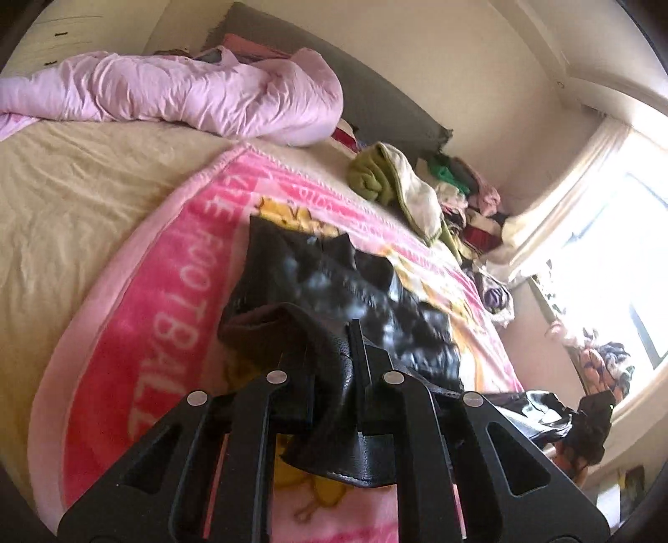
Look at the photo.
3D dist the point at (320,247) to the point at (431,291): 15.1in
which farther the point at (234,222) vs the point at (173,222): the point at (234,222)
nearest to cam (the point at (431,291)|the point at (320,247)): the point at (320,247)
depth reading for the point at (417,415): 2.4in
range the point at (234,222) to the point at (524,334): 82.8in
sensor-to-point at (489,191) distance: 65.6in
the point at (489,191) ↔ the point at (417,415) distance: 82.2in
